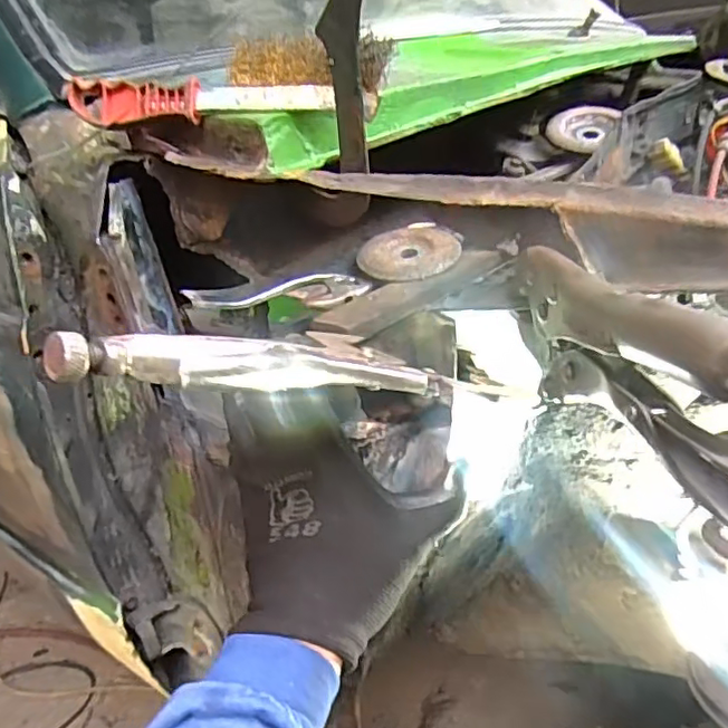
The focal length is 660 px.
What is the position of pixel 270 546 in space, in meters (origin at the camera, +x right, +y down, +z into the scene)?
(-0.054, 0.105, 0.379)

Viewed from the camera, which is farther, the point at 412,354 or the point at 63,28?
the point at 63,28

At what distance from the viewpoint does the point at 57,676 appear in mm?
1312

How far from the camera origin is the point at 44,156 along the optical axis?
1.659ft

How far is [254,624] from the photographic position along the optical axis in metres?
0.368

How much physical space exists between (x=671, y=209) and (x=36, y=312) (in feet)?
1.505

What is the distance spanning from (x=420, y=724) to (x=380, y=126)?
1.053 meters

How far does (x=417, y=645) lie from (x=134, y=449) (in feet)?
2.759

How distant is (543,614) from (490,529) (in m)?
0.212

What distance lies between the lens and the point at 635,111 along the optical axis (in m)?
0.578

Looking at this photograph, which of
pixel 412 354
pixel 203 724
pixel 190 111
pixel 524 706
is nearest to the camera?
pixel 203 724

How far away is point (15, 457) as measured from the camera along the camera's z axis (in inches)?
22.15

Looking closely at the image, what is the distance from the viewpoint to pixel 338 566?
35.9cm

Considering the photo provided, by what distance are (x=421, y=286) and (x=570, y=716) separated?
3.305 feet

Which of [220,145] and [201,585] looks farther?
[201,585]

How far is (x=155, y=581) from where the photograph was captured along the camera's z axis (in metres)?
0.655

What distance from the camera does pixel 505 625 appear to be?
0.774 meters

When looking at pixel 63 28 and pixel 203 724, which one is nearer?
pixel 203 724

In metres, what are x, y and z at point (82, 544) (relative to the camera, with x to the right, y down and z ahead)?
(-0.234, 0.150, 0.544)

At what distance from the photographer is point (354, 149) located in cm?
42.4

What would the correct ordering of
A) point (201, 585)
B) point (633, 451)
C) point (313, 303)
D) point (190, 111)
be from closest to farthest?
1. point (190, 111)
2. point (313, 303)
3. point (633, 451)
4. point (201, 585)

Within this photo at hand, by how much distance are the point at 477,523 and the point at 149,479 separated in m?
0.290

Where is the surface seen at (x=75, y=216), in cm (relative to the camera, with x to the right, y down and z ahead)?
(-21.7, -11.1, 49.2)
